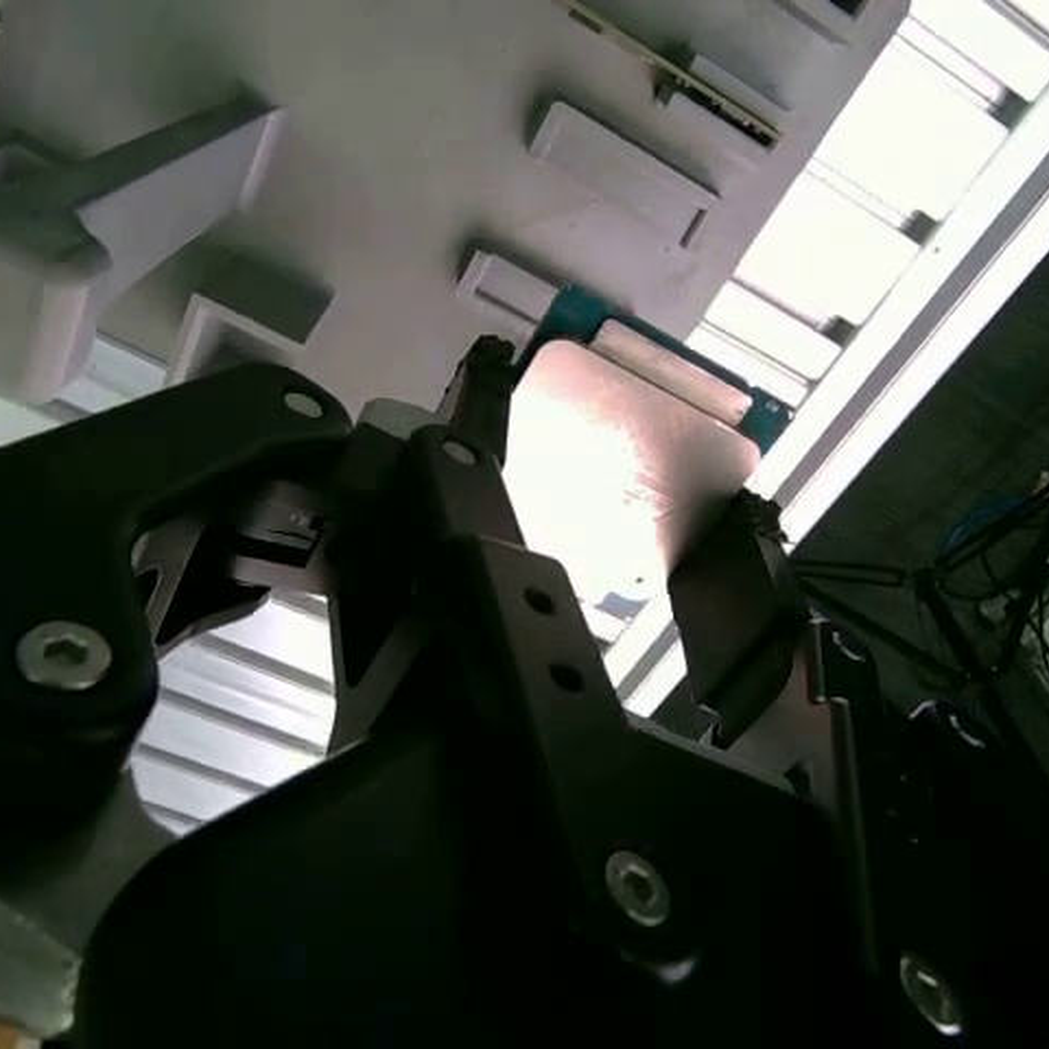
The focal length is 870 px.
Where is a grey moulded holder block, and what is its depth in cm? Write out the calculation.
Position in the image: (617, 169)
Edge pixels: (540, 123), (700, 221)
Span in pixels = √((700 − 540)² + (221 − 123)²) = 188 px
Real span ≈ 5.5 cm
Distance = focal length × real span / span in pixels = 870 × 5.5 / 188 = 25.5 cm
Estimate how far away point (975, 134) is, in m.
0.258
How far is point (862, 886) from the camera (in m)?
0.074
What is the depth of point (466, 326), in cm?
28.5
